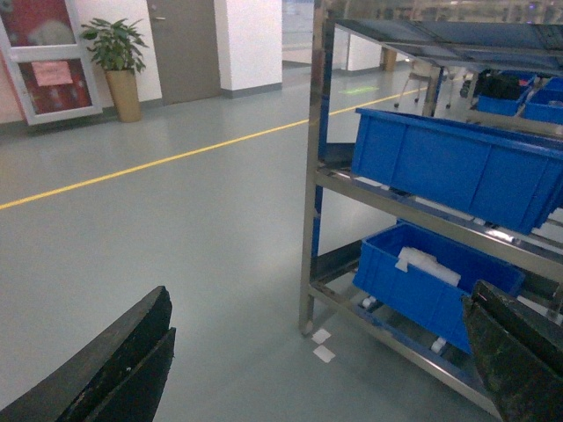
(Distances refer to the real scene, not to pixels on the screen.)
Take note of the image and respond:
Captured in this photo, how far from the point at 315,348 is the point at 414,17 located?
3.566 ft

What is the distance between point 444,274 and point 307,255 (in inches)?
16.09

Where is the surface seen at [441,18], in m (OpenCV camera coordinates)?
(0.277, -0.371, 0.650)

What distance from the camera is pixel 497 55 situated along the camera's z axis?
92.8cm

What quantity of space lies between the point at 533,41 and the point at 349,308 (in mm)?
810

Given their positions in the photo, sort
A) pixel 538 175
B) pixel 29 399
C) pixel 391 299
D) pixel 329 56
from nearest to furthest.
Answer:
1. pixel 29 399
2. pixel 538 175
3. pixel 329 56
4. pixel 391 299

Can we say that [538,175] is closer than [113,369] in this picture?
No

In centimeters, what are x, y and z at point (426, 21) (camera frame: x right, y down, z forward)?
(26.3, -38.4, 68.5)

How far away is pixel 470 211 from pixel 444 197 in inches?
2.58

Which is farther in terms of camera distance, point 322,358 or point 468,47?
point 322,358

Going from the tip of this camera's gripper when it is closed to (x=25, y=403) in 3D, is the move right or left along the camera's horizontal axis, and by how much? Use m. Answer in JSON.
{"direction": "left", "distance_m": 0.058}

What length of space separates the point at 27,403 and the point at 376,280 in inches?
44.52

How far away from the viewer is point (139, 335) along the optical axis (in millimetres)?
83

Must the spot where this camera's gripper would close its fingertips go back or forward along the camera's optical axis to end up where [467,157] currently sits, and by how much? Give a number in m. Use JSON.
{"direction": "forward", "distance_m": 0.659}

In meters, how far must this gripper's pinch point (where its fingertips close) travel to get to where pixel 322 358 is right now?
1.27

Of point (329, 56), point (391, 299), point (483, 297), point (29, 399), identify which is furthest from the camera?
point (391, 299)

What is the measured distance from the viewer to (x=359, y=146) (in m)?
0.94

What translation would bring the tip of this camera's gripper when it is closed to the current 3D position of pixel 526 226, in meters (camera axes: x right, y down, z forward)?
(0.466, -0.009, 0.612)

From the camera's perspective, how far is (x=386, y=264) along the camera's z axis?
3.598ft

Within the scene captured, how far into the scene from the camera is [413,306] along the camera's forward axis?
106.2 cm

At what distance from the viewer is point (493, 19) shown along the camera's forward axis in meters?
0.60

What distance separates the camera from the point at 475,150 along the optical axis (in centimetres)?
74.5

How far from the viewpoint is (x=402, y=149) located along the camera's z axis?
857 millimetres

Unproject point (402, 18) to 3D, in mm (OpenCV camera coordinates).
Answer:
(219, -392, 690)

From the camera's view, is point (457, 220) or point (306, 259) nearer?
point (457, 220)

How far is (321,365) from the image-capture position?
4.118ft

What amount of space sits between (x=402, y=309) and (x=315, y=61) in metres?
0.75
